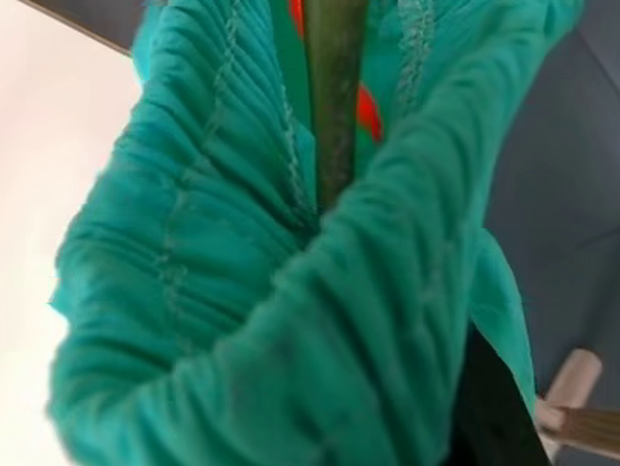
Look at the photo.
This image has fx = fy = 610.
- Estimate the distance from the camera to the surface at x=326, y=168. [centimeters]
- 9.1 cm, roughly.
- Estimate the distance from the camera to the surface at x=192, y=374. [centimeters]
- 6.7 cm, roughly.
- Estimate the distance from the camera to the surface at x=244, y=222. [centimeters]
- 8.0 cm, roughly.
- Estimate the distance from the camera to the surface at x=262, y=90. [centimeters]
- 9.0 cm, roughly.
